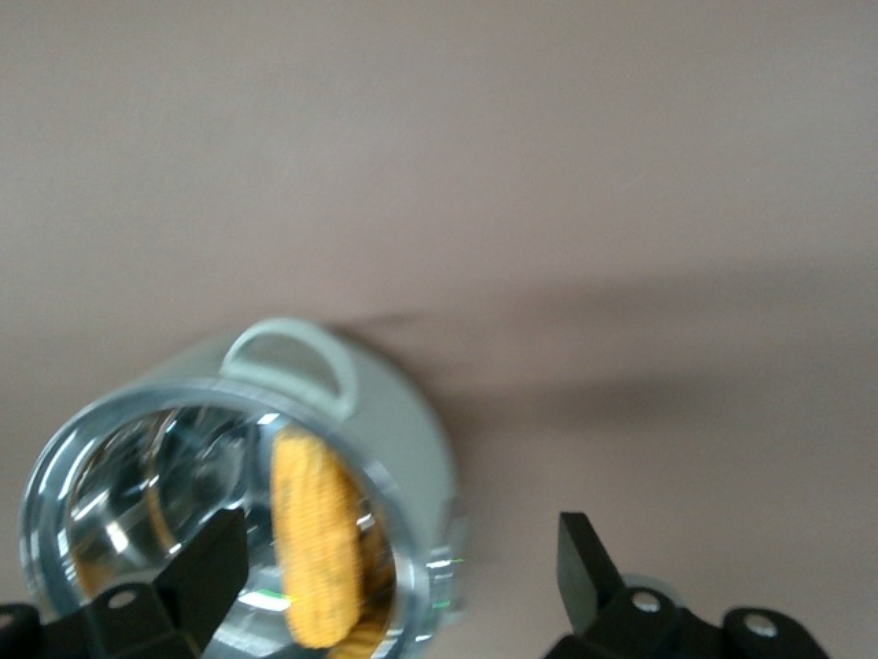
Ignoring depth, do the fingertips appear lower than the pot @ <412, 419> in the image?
Yes.
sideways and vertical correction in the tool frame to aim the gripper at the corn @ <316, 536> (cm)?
6.7 centimetres to the left, then 8.8 centimetres down.
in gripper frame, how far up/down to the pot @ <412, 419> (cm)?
2.2 centimetres down.
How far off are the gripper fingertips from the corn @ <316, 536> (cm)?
About 19.4 centimetres.
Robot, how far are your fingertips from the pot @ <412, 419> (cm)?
About 19.6 centimetres.
